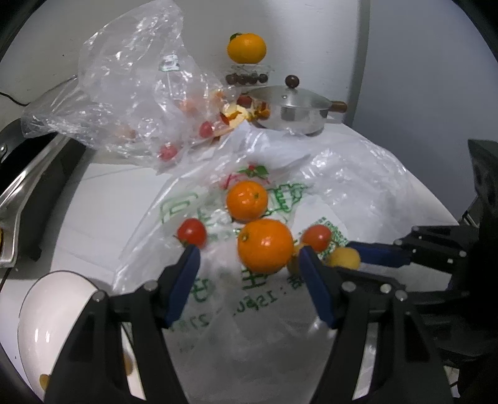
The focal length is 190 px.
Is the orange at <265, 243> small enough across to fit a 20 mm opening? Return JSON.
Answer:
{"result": false}
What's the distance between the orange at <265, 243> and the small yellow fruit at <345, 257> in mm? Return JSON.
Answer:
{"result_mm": 63}
